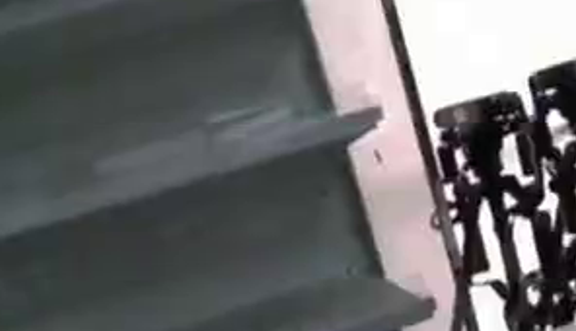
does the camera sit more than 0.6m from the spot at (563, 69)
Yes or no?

Yes

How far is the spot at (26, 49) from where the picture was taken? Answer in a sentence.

Its depth is about 1.2m.

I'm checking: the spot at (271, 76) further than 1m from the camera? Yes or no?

Yes

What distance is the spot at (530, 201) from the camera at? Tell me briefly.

Roughly 1.3m from the viewpoint.

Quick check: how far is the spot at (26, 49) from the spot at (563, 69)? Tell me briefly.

Roughly 1.1m in a straight line.

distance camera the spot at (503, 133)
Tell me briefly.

1.3m from the camera.

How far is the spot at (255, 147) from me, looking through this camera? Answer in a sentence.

That's 1.1m.

